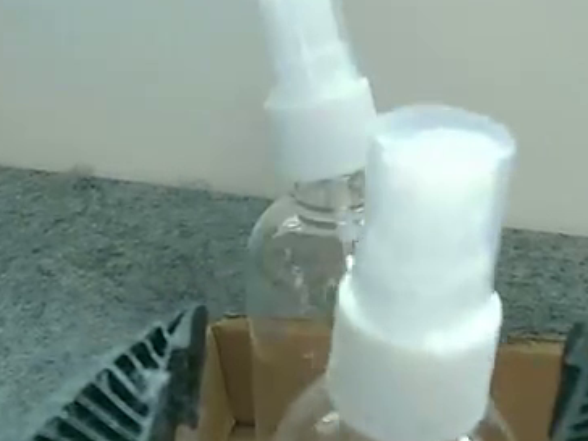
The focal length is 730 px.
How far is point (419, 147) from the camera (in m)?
0.09
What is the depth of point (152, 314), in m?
0.28
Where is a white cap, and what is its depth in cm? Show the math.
Pixel: (417, 323)
Edge pixels: (352, 266), (493, 288)
Span in pixels = √((493 − 352)² + (288 − 266)²) = 143 px
True span ≈ 1.8 cm
Distance = focal length × true span ÷ span in pixels = 730 × 1.8 ÷ 143 = 9.2 cm
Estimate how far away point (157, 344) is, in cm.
11.1
